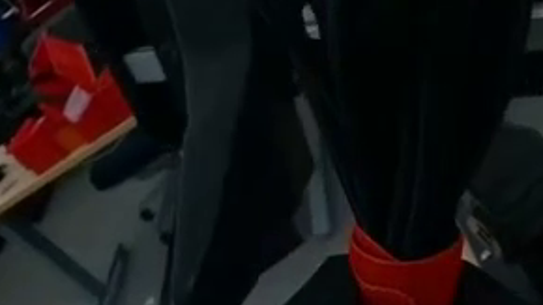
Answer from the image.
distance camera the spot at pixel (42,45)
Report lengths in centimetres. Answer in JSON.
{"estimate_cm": 193.2}
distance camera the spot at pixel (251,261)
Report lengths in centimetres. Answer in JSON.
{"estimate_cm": 10.8}
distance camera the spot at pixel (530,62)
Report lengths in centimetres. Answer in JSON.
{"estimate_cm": 14.2}
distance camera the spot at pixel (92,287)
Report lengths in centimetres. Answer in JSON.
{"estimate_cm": 271.1}
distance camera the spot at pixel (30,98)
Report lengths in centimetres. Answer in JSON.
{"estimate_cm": 197.6}
